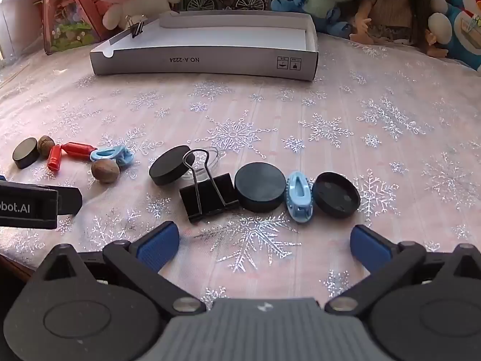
<question>Which is closer: the upturned black cap located at (336, 194), the box located at (204, 60)?</question>
<answer>It looks like the upturned black cap is nearer.</answer>
<question>In the actual world, the box located at (204, 60) is how far from the binder clip located at (208, 198) (inches)?</question>
<answer>Roughly 7.5 in in a straight line.</answer>
<question>In this image, is the black disc located at (260, 192) narrower than 0.59 in? (yes/no)</question>
<answer>No</answer>
